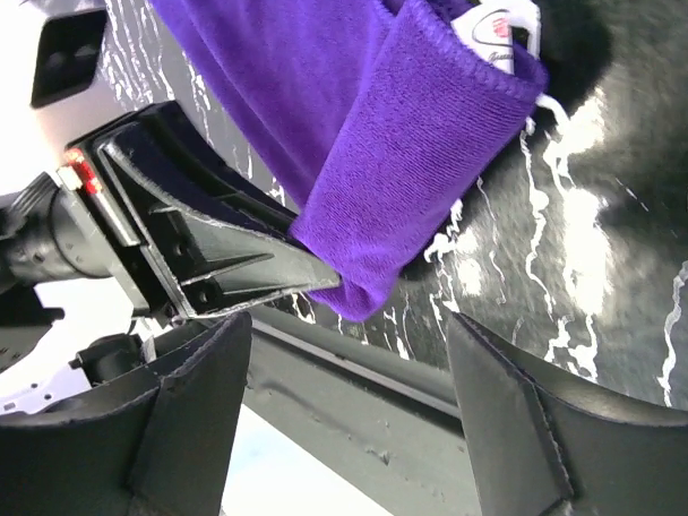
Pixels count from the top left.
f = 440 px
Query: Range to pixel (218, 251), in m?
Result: about 0.218 meters
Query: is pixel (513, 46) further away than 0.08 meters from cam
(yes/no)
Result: yes
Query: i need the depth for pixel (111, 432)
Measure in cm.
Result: about 6.3 centimeters
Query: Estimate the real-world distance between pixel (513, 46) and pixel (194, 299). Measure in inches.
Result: about 7.1 inches
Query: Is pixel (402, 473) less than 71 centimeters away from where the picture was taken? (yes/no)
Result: yes
